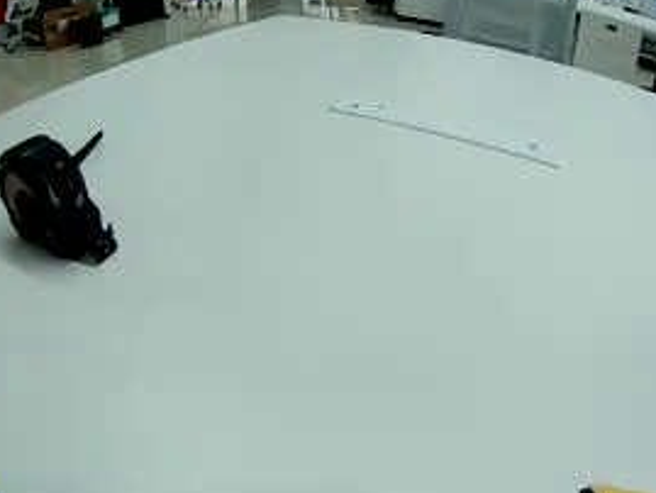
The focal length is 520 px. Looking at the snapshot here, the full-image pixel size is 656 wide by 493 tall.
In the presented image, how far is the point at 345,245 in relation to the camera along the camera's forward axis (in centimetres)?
39.5

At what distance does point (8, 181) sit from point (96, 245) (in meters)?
0.093

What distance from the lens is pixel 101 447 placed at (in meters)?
0.234

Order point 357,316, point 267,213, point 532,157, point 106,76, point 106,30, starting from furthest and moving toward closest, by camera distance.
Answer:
point 106,30 → point 106,76 → point 532,157 → point 267,213 → point 357,316

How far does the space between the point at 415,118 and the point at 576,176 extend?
0.706 ft

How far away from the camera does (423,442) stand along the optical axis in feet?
0.826

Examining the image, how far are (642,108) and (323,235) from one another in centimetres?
76.4

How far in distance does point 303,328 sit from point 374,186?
0.198 m

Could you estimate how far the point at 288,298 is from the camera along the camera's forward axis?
0.341 meters

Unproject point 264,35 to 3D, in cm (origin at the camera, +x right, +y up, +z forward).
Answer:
(-12.8, 44.6, 102.2)

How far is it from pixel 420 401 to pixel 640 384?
0.502 feet

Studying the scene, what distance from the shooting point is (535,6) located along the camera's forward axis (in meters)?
1.686

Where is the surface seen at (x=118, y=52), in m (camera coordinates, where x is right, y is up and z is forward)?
(-1.596, 1.513, 3.564)

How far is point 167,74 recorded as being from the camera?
77.2 centimetres

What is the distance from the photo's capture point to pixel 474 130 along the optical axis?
61.3cm

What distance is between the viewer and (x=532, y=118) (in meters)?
0.679

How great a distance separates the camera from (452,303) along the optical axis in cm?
34.5

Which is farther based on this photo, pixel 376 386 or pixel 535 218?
pixel 535 218

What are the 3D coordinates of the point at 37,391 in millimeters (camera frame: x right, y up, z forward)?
(-167, -85, 258)

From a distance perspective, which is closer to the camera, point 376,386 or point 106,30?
point 376,386

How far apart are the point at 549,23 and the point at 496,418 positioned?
1917mm

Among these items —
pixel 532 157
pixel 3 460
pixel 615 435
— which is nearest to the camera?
pixel 3 460

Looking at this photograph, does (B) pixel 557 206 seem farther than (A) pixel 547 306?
Yes
